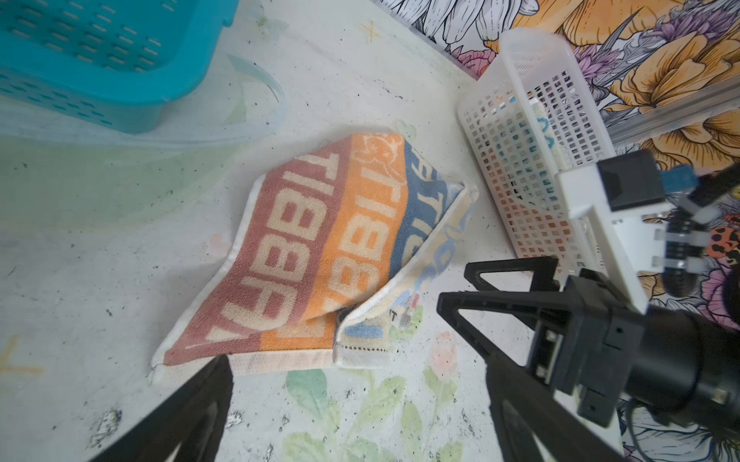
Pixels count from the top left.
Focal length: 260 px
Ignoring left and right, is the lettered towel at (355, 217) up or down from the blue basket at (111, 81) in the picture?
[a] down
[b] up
a
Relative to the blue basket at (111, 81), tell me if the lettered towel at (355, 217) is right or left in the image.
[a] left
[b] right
b
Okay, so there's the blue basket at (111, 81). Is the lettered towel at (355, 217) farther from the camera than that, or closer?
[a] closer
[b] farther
b
